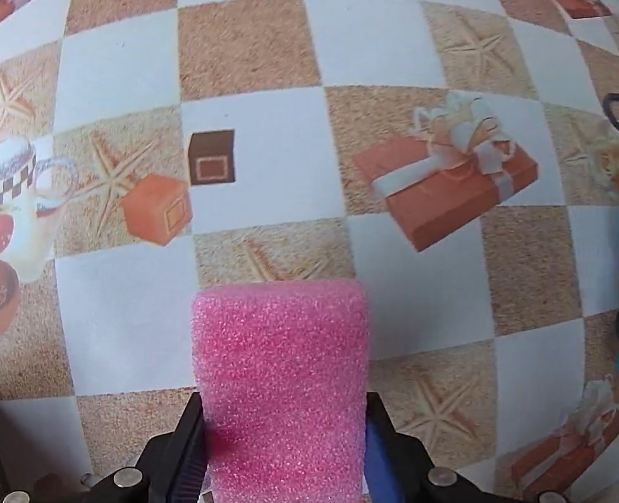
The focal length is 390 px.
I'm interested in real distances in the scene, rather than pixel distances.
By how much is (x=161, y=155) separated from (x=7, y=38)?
14.6cm

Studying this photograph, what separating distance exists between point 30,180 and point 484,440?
0.258 metres

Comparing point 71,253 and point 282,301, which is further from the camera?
point 71,253

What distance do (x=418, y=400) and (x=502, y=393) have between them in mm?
48

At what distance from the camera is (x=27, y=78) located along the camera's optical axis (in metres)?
0.155

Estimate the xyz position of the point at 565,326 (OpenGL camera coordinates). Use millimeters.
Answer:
(141, -35, -176)

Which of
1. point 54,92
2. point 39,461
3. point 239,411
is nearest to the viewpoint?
point 239,411

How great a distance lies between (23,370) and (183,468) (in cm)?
12.3

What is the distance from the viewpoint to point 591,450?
17.3 centimetres

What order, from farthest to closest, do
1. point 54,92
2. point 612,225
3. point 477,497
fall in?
point 612,225, point 54,92, point 477,497

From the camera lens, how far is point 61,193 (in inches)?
5.97

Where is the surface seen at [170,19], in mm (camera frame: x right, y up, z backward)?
(-69, 124, -168)

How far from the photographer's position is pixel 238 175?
0.163 metres

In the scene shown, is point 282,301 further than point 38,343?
No

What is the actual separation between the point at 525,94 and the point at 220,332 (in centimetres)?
21.2

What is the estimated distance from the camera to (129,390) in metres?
0.146

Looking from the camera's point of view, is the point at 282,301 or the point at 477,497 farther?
the point at 282,301

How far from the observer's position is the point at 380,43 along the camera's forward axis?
0.591ft

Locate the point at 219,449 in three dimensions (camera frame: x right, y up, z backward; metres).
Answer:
(-0.025, -0.055, -0.097)

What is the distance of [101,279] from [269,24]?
5.82 inches

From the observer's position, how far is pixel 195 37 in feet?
0.553

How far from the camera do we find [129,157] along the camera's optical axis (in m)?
0.158

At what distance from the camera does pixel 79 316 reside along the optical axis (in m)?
0.147
